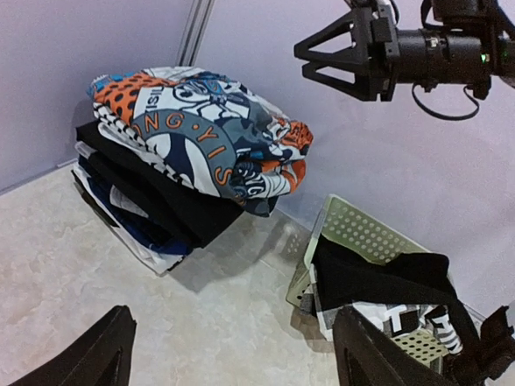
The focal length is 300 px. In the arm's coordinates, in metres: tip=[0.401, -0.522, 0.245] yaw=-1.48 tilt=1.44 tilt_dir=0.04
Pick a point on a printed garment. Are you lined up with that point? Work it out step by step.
Printed garment: pixel (193, 122)
Spot straight below the gripper: below the picture
Offset right in the picture ≈ -0.030 m
Offset up in the picture ≈ 0.219 m
Picture right, in the arm's axes = (cos(yaw), sin(yaw)) = (cos(-1.48), sin(-1.48)) = (0.091, -0.996)
Picture up, in the arm's axes = (-sin(yaw), cos(yaw)) = (0.996, 0.091)
Move = offset right × picture right + offset up × picture up = -0.030 × (0.091, -0.996) + 0.219 × (0.996, 0.091) = (0.215, 0.050) m
Goal = tip + move = (0.401, -0.522) + (0.215, 0.050) = (0.616, -0.472) m
Length of the move = √(0.215² + 0.050²) = 0.221 m
Lined up (within 0.02 m)? 0.221 ≥ 0.02, so no
